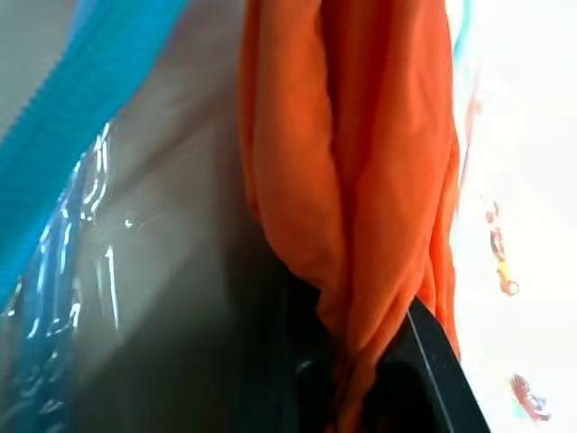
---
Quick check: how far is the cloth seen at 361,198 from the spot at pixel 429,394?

1.3 inches

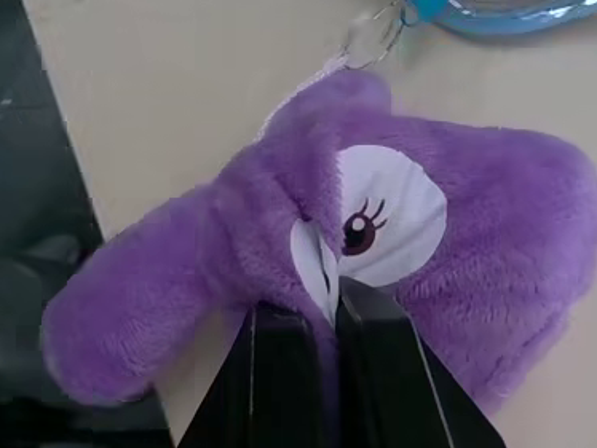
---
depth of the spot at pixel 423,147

4.4 inches

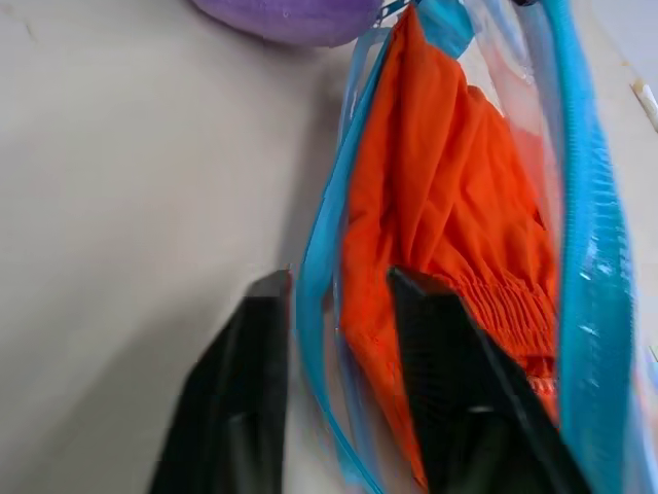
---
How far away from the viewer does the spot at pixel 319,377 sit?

4.8 inches

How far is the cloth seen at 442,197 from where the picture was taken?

5.9 inches

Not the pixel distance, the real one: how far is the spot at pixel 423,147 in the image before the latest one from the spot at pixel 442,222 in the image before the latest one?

0.6 inches

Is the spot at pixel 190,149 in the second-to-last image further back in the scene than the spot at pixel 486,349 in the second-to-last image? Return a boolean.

True

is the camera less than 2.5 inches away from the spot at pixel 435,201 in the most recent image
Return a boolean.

False

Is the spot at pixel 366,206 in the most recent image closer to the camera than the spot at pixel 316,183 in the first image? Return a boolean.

False

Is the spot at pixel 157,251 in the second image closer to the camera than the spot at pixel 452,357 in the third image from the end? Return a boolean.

False

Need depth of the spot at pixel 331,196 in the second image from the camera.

3.7 inches

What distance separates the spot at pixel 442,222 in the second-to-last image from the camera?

4.2 inches

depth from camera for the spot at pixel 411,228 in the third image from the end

2.4 inches

